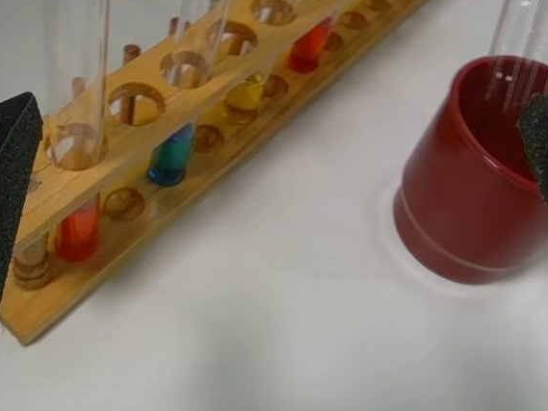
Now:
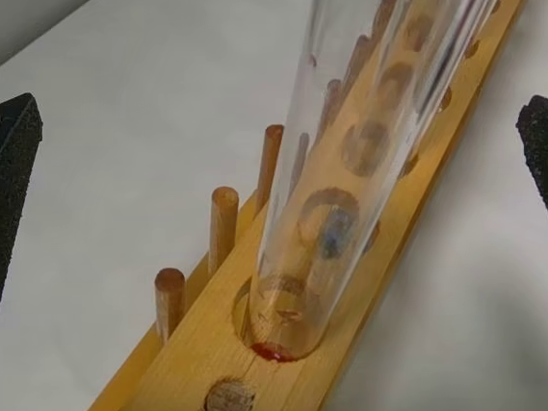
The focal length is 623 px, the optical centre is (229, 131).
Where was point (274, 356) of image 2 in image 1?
[61, 167]
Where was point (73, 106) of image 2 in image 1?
[21, 18]
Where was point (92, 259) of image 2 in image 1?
hidden
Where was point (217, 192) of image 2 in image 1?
[75, 78]
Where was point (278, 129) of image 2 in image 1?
[134, 48]
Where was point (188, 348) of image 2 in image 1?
hidden
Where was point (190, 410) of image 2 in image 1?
hidden
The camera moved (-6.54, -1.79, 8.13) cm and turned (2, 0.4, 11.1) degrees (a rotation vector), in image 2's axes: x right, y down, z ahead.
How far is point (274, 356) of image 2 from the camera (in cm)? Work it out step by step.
In image 1: (61, 167)
Lens distortion: small
Without the rotation = (61, 167) rotated by (-2, -0.4, -11.1) degrees = (68, 221)
Disparity in x = 68 − 274 = -206 px
Pixels from centre = 68 − 229 = -161 px
Depth = (focal length × move right − pixels from centre × move ahead) ÷ disparity = (623 × (-6.54) − (-161) × 8.13) ÷ (-206) = (-4074.42 − (-1308.93)) ÷ (-206) = -2765.49 ÷ (-206) = 13.4 cm
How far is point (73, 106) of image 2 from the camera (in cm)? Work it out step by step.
In image 1: (21, 18)
Lens distortion: small
Without the rotation = (21, 18) rotated by (-2, -0.4, -11.1) degrees = (1, 82)
Disparity in x = 1 − 73 = -72 px
Pixels from centre = 1 − 229 = -228 px
Depth = (focal length × move right − pixels from centre × move ahead) ÷ disparity = (623 × (-6.54) − (-228) × 8.13) ÷ (-72) = (-4074.42 − (-1853.64)) ÷ (-72) = -2220.78 ÷ (-72) = 30.8 cm
